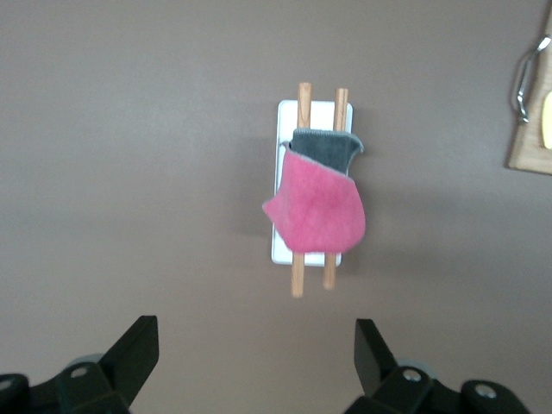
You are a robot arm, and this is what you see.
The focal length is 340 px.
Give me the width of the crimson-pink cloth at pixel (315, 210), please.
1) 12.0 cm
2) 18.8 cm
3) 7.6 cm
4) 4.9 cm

1

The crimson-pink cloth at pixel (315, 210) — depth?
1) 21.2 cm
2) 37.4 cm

2

